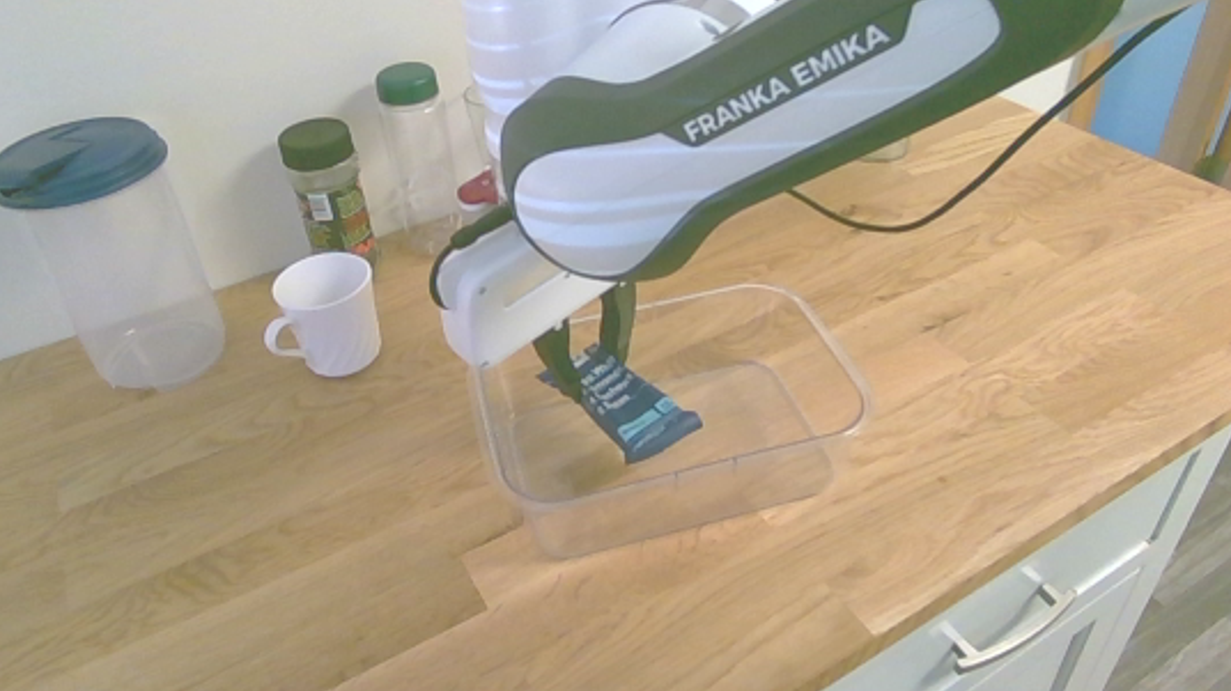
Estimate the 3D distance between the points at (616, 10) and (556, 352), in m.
0.253
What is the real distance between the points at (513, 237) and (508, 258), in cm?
1.6
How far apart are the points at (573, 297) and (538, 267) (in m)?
0.042
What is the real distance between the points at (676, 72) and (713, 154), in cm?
3.4
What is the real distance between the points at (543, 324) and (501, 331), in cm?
3.4
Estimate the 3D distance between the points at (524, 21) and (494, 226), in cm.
12.9
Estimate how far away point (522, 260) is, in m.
0.536
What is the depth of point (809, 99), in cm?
31.3
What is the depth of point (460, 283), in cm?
52.5
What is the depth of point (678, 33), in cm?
40.1
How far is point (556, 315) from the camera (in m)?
0.584
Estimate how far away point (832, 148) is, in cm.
32.0
